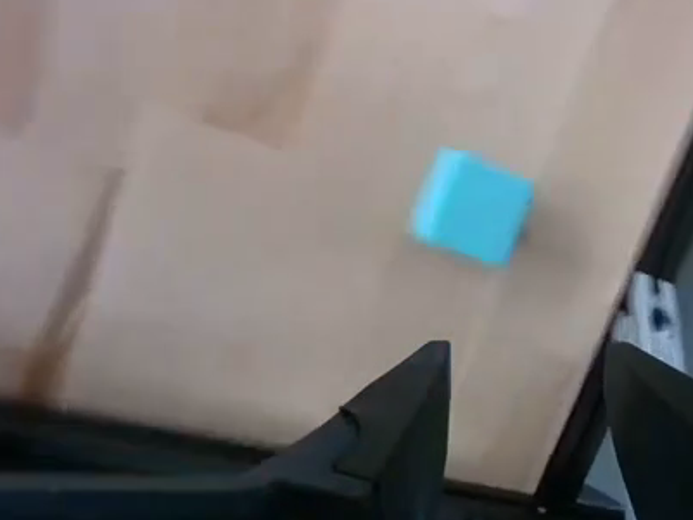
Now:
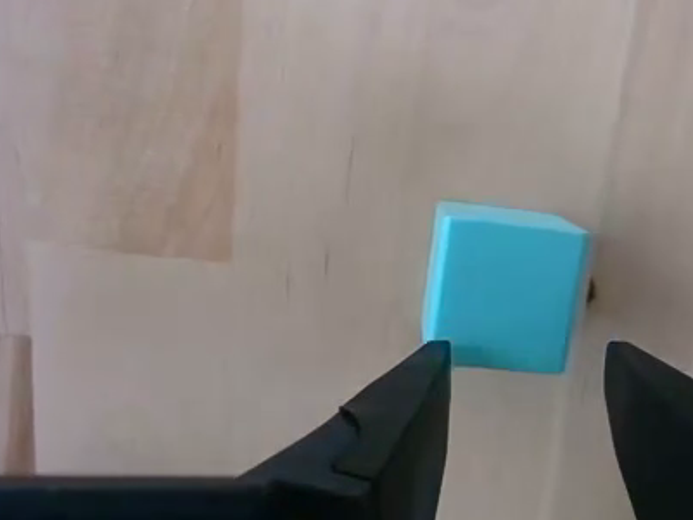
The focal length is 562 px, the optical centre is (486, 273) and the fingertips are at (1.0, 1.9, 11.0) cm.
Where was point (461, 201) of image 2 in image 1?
[456, 149]
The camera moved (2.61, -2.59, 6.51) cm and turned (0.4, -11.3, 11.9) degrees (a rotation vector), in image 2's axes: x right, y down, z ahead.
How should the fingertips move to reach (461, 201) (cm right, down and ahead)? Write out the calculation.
Match in image 1: (456, 149)
Lens distortion: small
Without the rotation = (456, 149) rotated by (-0.4, 11.3, -11.9) degrees = (542, 150)
Disparity in x = 542 − 461 = 81 px
Pixels from centre = 542 − 486 = 56 px
Depth = (focal length × move right − pixels from centre × move ahead) ÷ disparity = (562 × 2.61 − 56 × 6.51) ÷ 81 = (1466.82 − 364.56) ÷ 81 = 1102.26 ÷ 81 = 13.6 cm
Right of the camera = (x − centre x) × depth ÷ focal length = (461 − 486) × 13.6 ÷ 562 = -0.6 cm
Down from the camera = (y − centre y) × depth ÷ focal length = (201 − 273) × 13.6 ÷ 562 = -1.7 cm
Offset = (right, down, depth) − fingertips = (-0.6, -1.7, 13.6) − (1.0, 1.9, 11.0) = (-1.6, -3.6, 2.6) cm
Between the fingers? no
